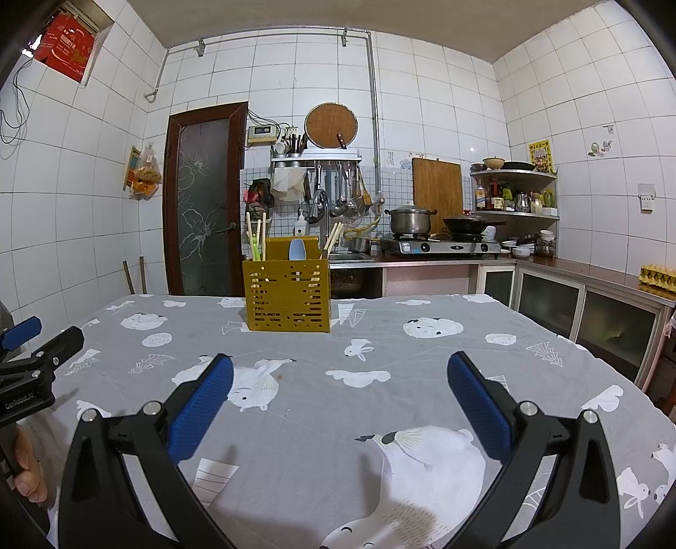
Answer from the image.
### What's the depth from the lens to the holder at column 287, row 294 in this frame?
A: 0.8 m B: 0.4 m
B: 0.4 m

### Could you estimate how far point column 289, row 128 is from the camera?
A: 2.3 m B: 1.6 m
B: 1.6 m

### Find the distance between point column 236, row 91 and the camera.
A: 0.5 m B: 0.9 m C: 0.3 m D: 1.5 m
D: 1.5 m

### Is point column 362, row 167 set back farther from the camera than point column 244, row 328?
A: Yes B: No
A: Yes

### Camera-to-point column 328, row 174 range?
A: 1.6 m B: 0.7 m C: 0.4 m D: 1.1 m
A: 1.6 m

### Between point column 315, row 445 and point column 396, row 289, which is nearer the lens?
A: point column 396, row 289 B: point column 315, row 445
B: point column 315, row 445

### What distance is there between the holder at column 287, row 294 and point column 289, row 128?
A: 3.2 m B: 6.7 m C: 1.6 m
C: 1.6 m

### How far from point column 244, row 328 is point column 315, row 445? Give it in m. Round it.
0.3 m.

